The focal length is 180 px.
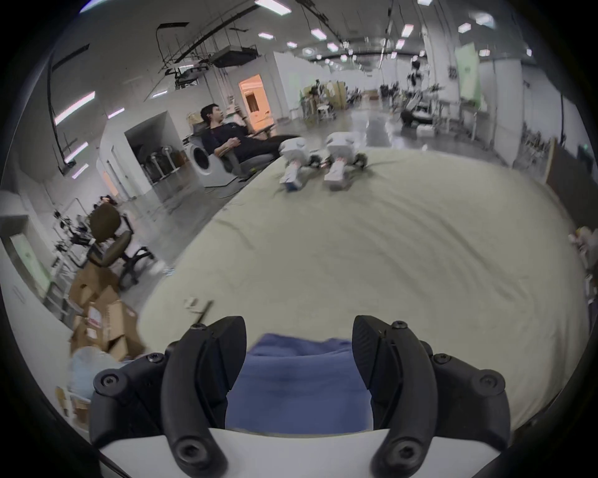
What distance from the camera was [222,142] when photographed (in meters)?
1.411

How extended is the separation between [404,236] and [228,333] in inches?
17.31

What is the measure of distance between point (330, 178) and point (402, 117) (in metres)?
3.761

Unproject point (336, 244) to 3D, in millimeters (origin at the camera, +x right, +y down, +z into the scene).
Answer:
(96, 13, 449)

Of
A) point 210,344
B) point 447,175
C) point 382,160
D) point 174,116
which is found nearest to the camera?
point 210,344

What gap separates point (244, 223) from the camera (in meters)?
0.675

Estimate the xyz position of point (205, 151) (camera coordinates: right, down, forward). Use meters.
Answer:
(-0.909, -0.854, 1.408)

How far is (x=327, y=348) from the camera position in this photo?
0.268 m

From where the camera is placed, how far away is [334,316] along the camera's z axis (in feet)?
1.011

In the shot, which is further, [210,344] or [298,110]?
[298,110]

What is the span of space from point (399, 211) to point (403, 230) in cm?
8.8

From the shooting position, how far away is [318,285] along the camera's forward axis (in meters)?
0.373

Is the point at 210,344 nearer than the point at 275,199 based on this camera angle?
Yes

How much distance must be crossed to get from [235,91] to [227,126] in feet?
19.591

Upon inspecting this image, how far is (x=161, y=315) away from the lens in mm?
435

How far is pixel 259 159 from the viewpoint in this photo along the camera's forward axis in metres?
1.329

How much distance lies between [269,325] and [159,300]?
0.482 m

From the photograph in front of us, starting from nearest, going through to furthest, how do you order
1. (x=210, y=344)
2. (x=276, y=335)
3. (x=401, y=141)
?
1. (x=210, y=344)
2. (x=276, y=335)
3. (x=401, y=141)

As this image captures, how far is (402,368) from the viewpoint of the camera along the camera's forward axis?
50 millimetres

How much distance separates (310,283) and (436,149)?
3.003m

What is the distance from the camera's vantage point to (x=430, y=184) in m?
0.528

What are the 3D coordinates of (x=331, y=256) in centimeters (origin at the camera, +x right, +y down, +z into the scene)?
(7.7, 4.1, 42.5)

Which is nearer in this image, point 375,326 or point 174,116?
point 375,326
